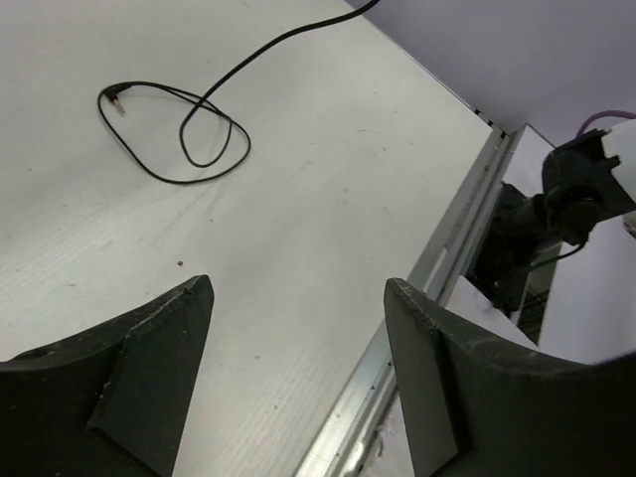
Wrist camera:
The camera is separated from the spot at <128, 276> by 28.5 centimetres.
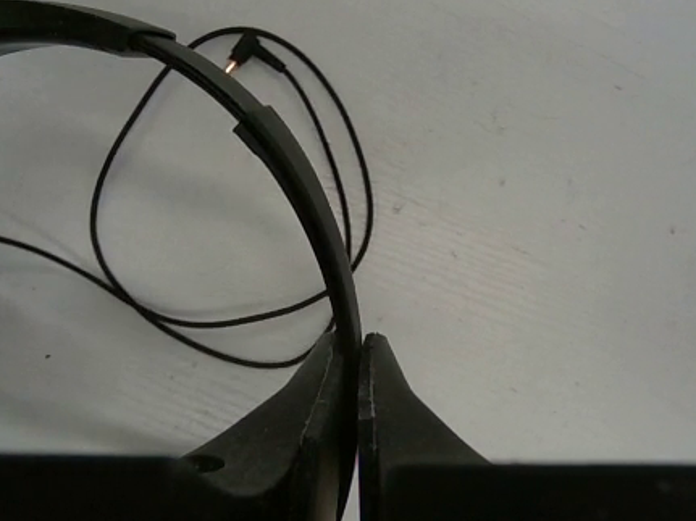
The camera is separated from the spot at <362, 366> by 12.2 centimetres.
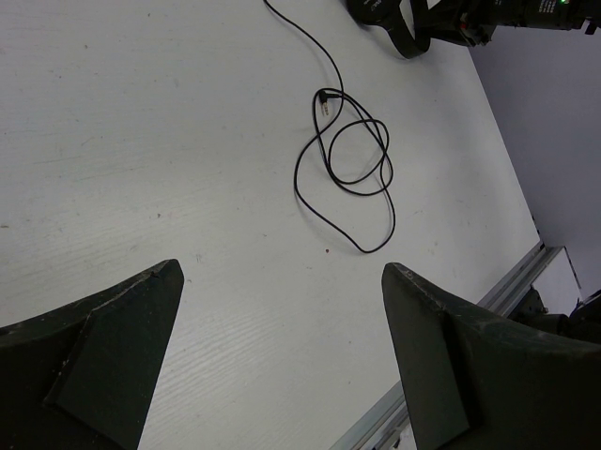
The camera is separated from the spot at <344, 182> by 40.9 centimetres.
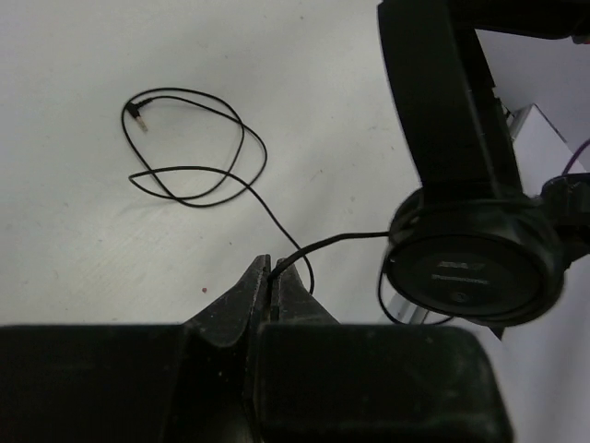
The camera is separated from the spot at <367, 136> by 44.4 centimetres.
